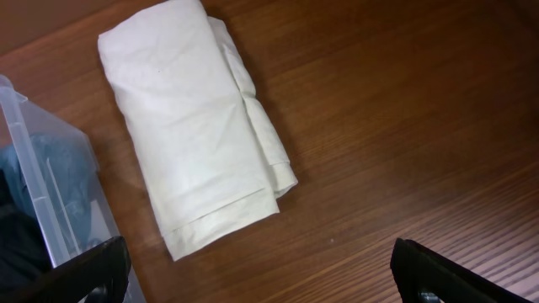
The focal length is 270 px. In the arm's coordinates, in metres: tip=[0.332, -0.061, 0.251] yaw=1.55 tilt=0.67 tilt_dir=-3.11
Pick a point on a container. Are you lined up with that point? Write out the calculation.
Container: pixel (30, 122)
Where the gripper would land if it went straight down: (276, 226)
Offset right in the picture ≈ -0.244 m
Offset up in the picture ≈ 0.100 m
Picture right, in the arm's axes = (cos(yaw), sin(yaw)) = (cos(1.55), sin(1.55)) = (0.021, 1.000)
Picture up, in the arm's axes = (-sin(yaw), cos(yaw)) = (-1.000, 0.021)
Move = offset right · picture right + offset up · picture up = -0.244 · (0.021, 1.000) + 0.100 · (-1.000, 0.021) = (-0.105, -0.242) m
Target = tip + move = (0.332, -0.061) + (-0.105, -0.242) = (0.227, -0.303) m
Length of the move = √((-0.105)² + (-0.242)²) = 0.264 m
Lined up (within 0.02 m)? 0.264 ≥ 0.02, so no
